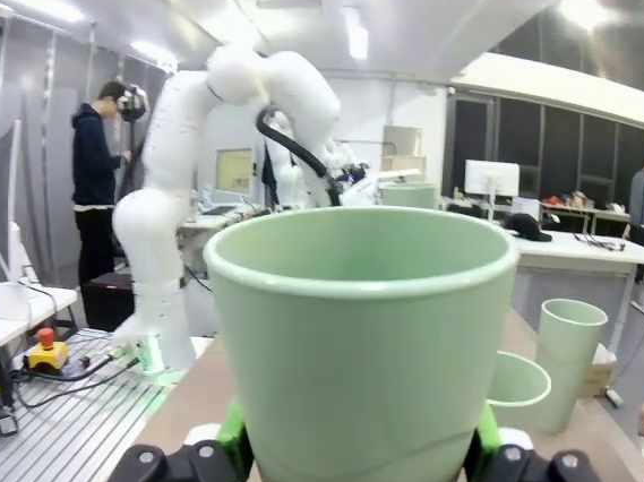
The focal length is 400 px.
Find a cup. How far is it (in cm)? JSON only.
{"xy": [362, 341], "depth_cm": 6.6}
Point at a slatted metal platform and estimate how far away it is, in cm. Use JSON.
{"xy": [35, 479], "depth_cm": 47.4}
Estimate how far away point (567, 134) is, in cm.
472.7
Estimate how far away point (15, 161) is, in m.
0.698
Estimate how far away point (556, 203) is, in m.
5.052
